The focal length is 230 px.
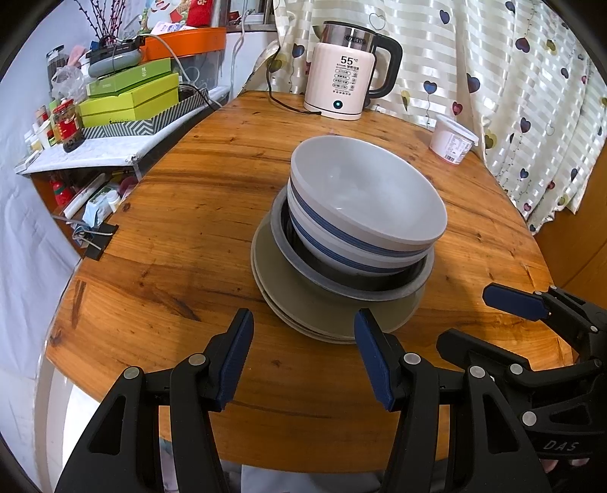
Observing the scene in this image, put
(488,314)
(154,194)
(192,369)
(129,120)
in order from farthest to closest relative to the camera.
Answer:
(129,120), (154,194), (488,314), (192,369)

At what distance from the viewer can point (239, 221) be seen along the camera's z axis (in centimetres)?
23.7

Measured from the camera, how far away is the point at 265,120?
15.95 inches

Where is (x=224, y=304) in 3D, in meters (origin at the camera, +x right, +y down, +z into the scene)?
(-0.064, 0.041, 0.182)

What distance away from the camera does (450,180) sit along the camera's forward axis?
1.241ft

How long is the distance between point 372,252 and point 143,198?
277 mm

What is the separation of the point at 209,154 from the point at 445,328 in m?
0.38

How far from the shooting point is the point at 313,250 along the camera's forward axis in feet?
0.45

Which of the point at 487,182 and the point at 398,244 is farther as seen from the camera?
the point at 487,182

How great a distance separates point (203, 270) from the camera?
197 mm

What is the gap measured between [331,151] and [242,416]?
20.4 centimetres

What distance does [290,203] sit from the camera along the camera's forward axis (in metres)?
0.14

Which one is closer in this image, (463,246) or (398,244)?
(398,244)

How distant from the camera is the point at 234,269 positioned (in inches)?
7.96

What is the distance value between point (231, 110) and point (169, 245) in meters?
0.39

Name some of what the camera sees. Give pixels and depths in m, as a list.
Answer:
- round wooden table [197,227]: 0.225 m
- white electric kettle [349,72]: 0.372 m
- grey-rimmed dark bowl [353,280]: 0.142 m
- white plastic tub [451,140]: 0.392 m

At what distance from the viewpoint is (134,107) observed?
300mm

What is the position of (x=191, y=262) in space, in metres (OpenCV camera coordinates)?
(-0.103, 0.008, 0.200)
